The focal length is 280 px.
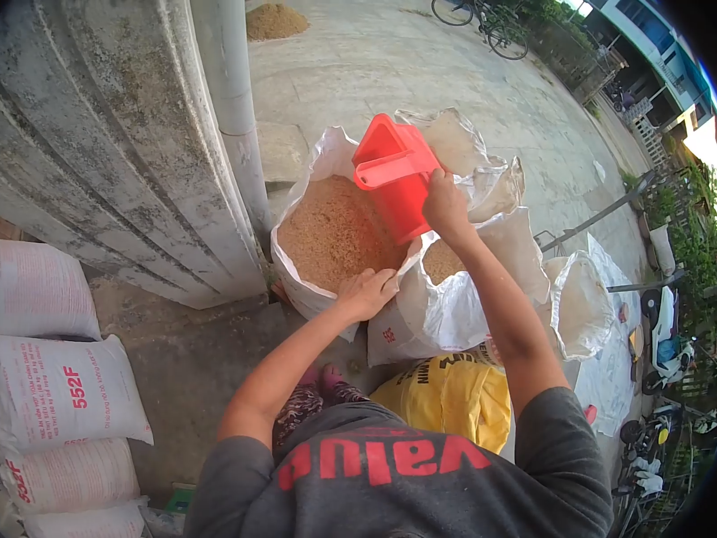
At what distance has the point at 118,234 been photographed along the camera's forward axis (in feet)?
1.075

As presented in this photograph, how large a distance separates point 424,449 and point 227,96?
482mm

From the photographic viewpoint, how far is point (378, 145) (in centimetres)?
51.9

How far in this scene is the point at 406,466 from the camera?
0.707 feet

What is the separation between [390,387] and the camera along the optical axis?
1.187 meters

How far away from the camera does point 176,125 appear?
215 mm

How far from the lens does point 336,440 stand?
0.832ft

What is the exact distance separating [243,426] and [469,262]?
1.186ft

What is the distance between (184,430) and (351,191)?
134.1 cm

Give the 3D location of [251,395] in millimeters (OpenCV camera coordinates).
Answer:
(-136, 164, 309)

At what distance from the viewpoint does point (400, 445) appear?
0.250 m

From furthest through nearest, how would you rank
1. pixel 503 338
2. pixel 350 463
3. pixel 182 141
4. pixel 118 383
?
pixel 118 383 > pixel 503 338 > pixel 182 141 > pixel 350 463

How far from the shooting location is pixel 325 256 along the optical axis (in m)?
0.674

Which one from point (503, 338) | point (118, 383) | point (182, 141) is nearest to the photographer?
point (182, 141)

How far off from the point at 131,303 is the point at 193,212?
1.096 metres

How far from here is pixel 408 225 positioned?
659mm

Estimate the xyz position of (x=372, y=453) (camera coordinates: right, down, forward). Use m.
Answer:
(0.018, 0.186, 0.234)

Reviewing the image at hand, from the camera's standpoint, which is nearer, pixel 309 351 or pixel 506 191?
pixel 309 351

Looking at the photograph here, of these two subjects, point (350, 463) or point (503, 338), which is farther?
point (503, 338)

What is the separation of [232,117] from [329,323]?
337 mm

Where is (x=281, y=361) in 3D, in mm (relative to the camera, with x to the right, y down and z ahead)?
(-104, 126, 349)

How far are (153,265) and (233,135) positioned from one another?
0.366 meters

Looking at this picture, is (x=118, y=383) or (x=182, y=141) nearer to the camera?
(x=182, y=141)
